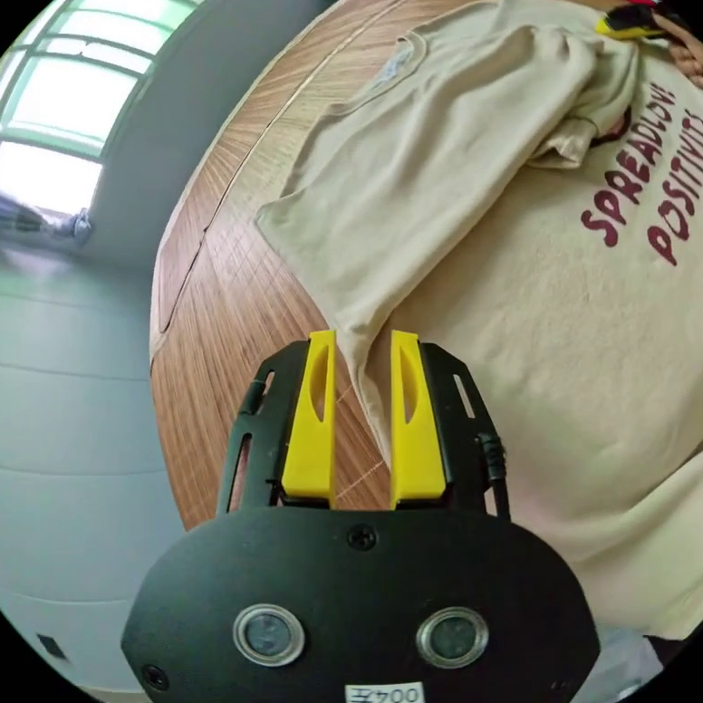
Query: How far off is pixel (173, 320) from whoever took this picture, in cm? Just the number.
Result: 68
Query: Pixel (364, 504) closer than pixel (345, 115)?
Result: yes
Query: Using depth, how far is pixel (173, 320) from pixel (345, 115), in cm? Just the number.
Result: 72
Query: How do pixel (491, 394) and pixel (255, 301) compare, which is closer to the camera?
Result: pixel (491, 394)
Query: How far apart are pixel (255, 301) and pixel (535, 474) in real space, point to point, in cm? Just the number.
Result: 38
